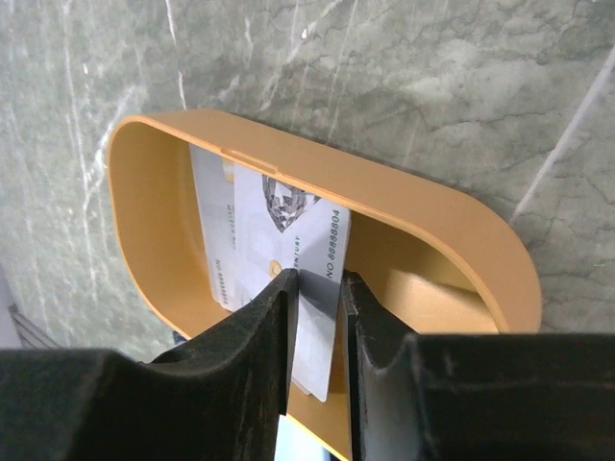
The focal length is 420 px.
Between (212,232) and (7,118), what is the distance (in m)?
0.323

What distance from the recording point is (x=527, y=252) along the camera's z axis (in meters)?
0.128

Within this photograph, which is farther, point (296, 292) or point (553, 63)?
point (296, 292)

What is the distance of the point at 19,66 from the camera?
0.341 meters

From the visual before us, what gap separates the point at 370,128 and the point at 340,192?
1.83 inches

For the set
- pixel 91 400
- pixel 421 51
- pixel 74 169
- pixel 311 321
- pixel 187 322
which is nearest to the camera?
pixel 91 400

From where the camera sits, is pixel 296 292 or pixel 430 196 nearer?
pixel 430 196

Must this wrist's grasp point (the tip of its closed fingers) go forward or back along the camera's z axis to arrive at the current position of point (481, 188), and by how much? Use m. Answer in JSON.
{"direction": "back", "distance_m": 0.018}

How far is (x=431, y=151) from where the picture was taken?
0.454 feet

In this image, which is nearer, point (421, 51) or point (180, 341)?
point (421, 51)

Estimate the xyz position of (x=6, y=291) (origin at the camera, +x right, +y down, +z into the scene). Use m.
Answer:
(-0.448, 0.091, 0.649)

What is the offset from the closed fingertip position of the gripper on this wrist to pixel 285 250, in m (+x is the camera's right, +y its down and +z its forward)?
(-0.012, -0.011, 0.006)

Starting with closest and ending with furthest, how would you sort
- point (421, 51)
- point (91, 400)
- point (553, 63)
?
1. point (91, 400)
2. point (553, 63)
3. point (421, 51)

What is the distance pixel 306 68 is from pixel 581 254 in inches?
4.57

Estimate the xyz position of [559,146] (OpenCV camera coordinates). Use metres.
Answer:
(0.072, -0.024, 0.113)

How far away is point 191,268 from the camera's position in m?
0.221

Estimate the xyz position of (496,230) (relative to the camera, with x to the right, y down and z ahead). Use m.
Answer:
(0.055, 0.000, 0.117)

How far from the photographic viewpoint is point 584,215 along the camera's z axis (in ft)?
0.374

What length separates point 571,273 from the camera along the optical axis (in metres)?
0.121

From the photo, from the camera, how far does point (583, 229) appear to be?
0.378ft

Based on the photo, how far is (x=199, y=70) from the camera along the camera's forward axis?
0.202 metres

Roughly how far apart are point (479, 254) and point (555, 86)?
52 millimetres

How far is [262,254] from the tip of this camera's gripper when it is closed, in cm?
3.0

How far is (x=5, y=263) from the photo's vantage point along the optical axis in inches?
23.31

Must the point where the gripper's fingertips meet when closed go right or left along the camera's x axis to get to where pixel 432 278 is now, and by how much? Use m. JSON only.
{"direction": "right", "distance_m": 0.041}

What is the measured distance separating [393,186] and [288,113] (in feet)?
0.234

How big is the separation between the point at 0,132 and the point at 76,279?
16.2cm
